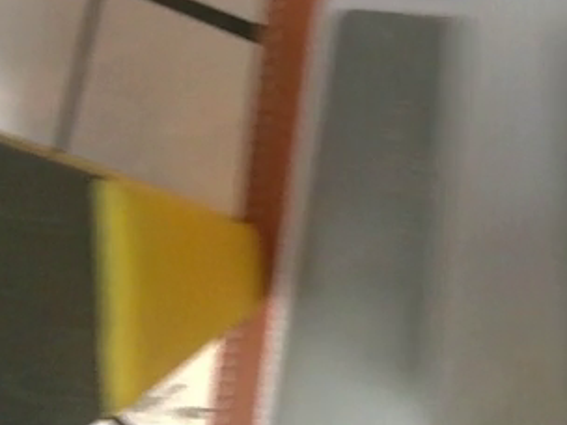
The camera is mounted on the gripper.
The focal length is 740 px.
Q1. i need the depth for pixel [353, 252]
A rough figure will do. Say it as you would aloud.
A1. Twelve centimetres.

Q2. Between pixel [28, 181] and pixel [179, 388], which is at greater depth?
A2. Pixel [179, 388].

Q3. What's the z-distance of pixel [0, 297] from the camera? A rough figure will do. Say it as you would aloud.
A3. Ten centimetres.

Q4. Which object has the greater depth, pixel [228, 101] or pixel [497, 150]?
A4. Pixel [228, 101].

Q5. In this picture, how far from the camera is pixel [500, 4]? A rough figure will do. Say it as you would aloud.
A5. Eleven centimetres.

